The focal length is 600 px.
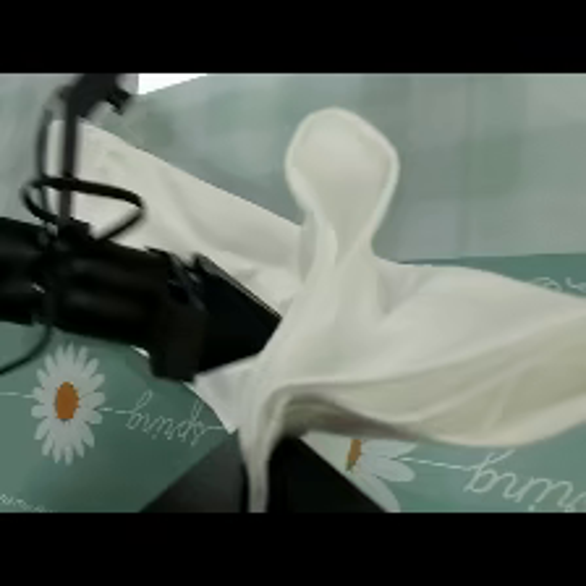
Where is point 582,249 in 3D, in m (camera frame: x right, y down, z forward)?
(0.189, -0.044, 0.348)

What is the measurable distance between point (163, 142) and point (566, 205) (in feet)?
1.187

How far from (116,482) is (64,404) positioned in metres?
0.108

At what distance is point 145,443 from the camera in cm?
53.2

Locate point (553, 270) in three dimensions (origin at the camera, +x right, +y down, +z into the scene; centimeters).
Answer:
(17.7, -3.2, 35.5)

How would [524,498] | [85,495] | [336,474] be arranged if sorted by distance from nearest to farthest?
[336,474], [524,498], [85,495]

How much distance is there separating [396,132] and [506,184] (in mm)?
90

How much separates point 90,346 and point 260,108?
27.8cm

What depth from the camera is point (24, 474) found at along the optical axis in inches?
24.55

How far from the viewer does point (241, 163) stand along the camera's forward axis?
510mm

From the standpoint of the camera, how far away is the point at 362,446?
41.0cm

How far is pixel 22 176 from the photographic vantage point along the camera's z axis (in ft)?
2.328

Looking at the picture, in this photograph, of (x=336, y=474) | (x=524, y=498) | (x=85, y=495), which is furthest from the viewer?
(x=85, y=495)

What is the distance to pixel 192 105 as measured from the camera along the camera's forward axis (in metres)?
0.555

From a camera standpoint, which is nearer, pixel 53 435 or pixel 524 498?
pixel 524 498

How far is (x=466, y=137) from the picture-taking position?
396 mm

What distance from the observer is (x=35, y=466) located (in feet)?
2.019

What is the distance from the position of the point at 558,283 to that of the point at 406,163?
0.133 metres

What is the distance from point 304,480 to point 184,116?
479mm

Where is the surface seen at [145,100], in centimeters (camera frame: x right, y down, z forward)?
(-10.8, -22.3, 59.6)

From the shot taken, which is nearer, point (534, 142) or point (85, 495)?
point (534, 142)

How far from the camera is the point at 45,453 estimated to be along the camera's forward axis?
1.997ft

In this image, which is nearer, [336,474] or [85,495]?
[336,474]
